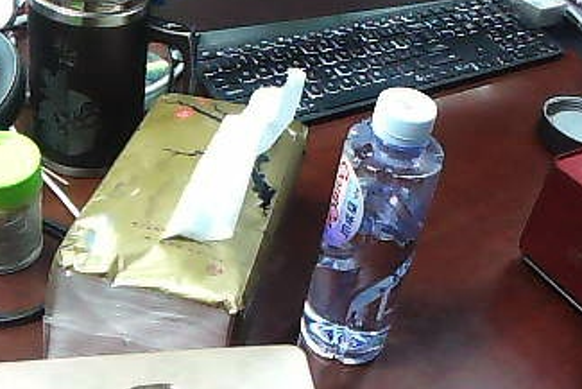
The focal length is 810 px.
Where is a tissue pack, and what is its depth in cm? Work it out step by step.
Location: (129, 289)
Edges: (87, 205), (257, 271)
Span in pixels = √((257 - 87)² + (271 - 205)²) = 182 px
True span ≈ 10.1 cm
Depth = focal length × true span / span in pixels = 810 × 10.1 / 182 = 45.0 cm
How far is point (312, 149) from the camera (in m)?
0.690
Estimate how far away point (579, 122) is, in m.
0.776
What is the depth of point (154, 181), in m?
0.472
